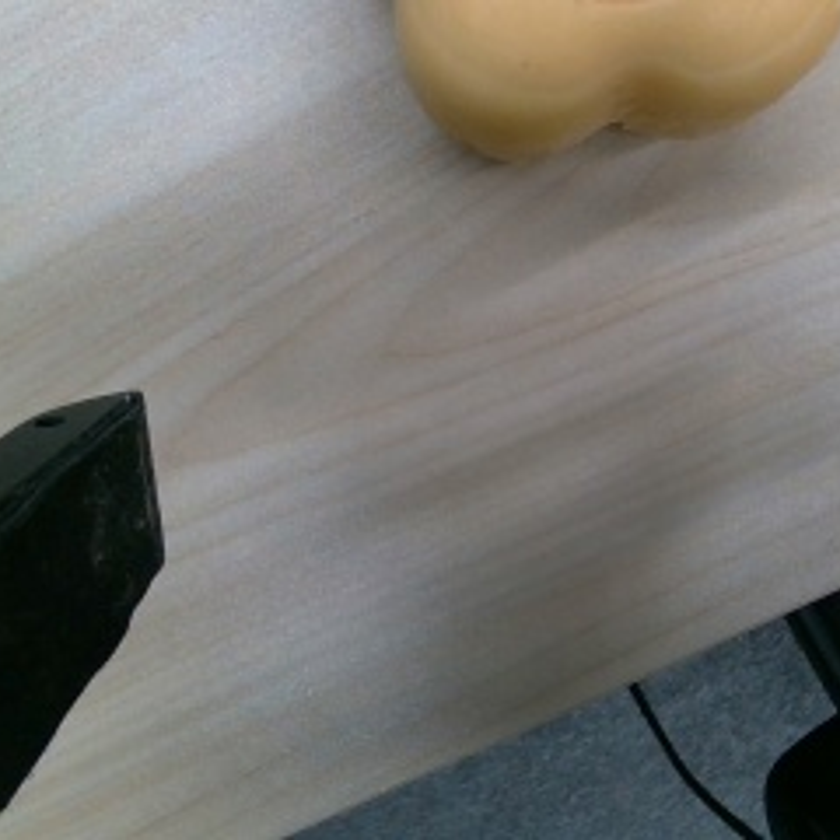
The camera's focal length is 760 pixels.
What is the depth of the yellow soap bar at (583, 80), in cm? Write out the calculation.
Actual span ≈ 4.4 cm
Endpoints: (411, 80), (799, 80)
Apparent span = 799 − 411 = 388 px
Distance from the camera = focal length × actual span / apparent span = 760 × 4.4 / 388 = 8.6 cm
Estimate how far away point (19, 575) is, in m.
0.07
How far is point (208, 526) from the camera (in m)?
0.13
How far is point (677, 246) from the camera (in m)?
0.12
